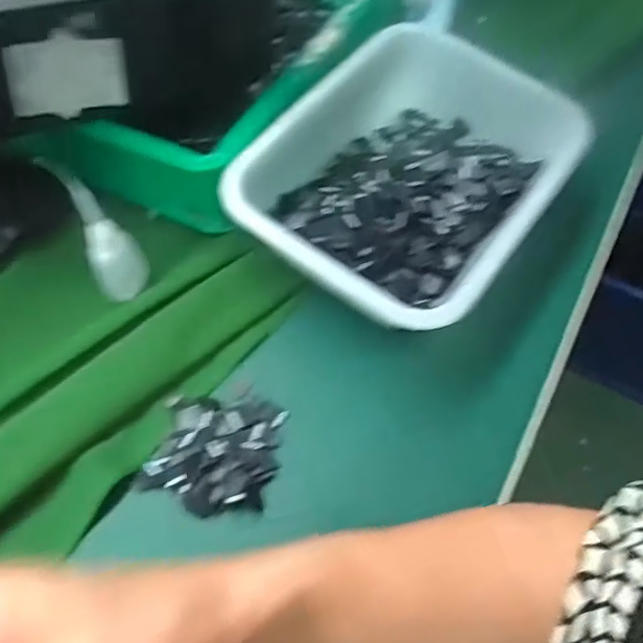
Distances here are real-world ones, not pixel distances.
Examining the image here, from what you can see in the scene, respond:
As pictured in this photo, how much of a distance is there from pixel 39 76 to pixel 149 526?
0.958 ft

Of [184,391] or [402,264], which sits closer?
[184,391]

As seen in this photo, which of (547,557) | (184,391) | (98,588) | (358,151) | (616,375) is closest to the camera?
(98,588)

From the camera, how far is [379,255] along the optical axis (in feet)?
1.388

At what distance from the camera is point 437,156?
0.486 meters

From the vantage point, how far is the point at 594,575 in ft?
0.811

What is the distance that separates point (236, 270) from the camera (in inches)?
16.49

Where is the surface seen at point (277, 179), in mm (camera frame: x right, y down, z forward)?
(-33, -106, 434)

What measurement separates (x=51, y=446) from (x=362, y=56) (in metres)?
0.351

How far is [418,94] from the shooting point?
0.508 m

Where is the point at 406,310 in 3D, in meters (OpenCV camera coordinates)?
(0.052, -0.007, 0.357)

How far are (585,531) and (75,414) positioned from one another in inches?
11.51

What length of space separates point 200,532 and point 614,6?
25.53 inches

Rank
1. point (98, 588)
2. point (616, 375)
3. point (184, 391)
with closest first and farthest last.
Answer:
point (98, 588) → point (184, 391) → point (616, 375)

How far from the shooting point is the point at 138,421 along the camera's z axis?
0.372 m

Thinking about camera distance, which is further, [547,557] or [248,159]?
[248,159]

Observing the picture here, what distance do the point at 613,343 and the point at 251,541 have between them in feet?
3.497

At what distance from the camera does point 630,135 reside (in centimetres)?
53.6

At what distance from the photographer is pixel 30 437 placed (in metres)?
0.354

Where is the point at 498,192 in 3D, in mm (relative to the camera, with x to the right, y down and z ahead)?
(140, -102, 461)

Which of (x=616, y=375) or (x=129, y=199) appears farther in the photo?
(x=616, y=375)

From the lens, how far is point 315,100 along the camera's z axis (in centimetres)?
43.2
